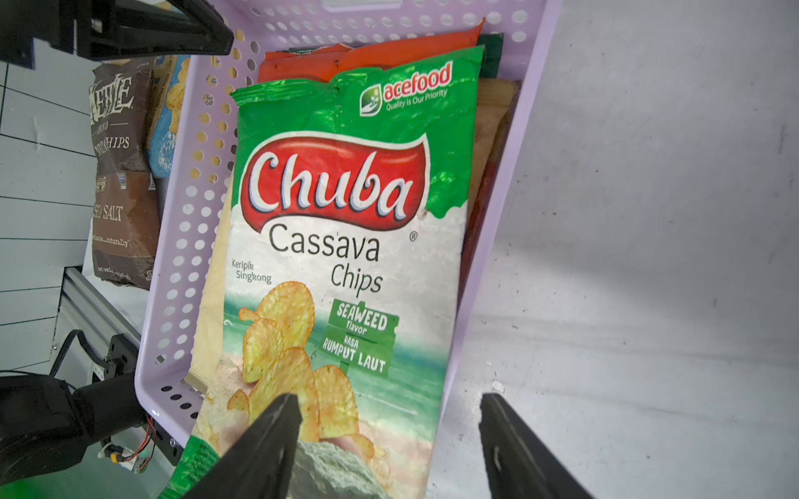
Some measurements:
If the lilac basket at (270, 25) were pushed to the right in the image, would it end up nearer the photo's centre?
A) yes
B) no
A

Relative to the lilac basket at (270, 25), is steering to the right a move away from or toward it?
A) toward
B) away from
B

